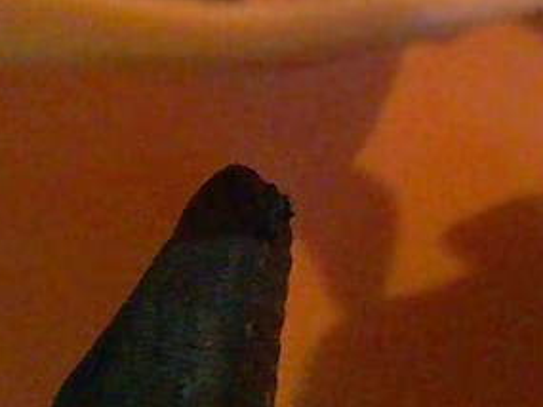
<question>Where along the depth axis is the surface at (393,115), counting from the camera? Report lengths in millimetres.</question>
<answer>128 mm</answer>
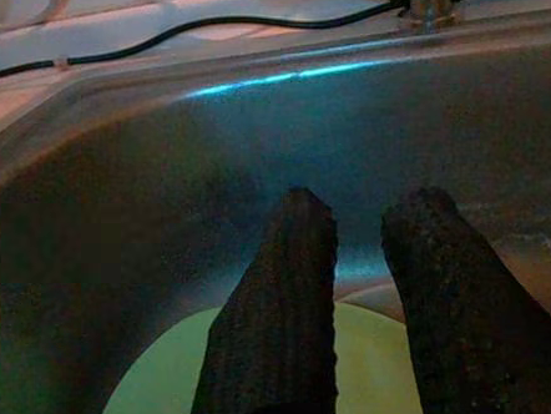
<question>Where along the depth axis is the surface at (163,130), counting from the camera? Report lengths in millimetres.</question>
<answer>321 mm</answer>
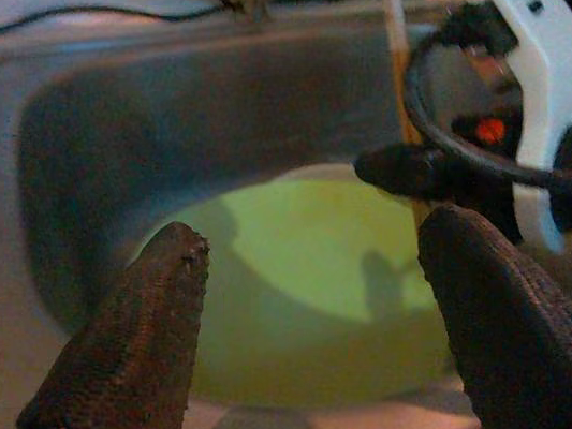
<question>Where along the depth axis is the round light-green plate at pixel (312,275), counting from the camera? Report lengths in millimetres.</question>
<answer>308 mm</answer>
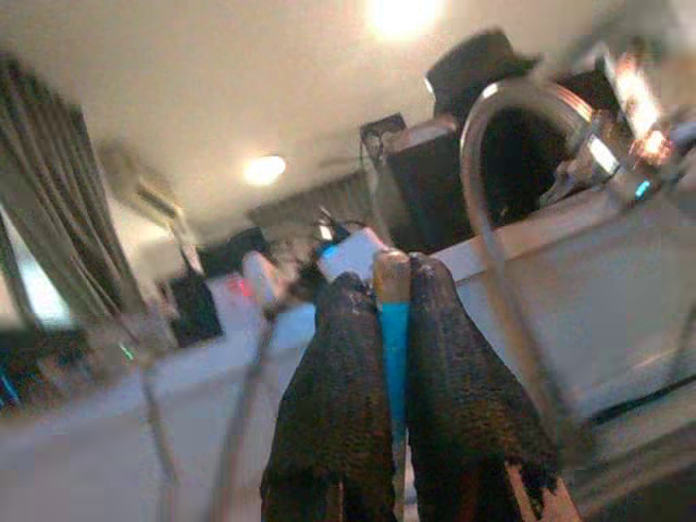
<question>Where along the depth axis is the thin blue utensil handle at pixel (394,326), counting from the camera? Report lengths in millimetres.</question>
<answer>82 mm</answer>
